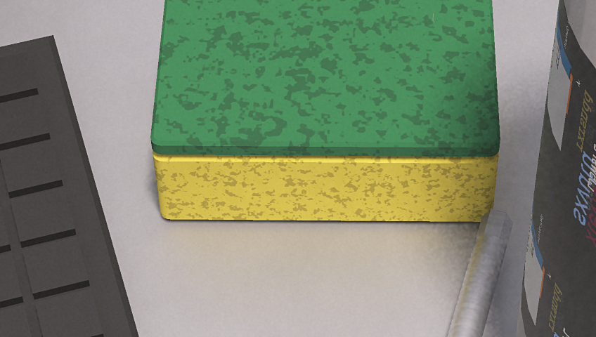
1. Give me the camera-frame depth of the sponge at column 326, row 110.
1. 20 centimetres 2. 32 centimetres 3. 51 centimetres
3.
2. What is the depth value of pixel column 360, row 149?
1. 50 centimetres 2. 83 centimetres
1.
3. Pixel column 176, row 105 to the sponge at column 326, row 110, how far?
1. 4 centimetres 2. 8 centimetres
1.
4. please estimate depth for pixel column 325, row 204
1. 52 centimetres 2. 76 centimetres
1.
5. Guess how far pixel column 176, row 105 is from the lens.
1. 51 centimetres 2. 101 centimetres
1.
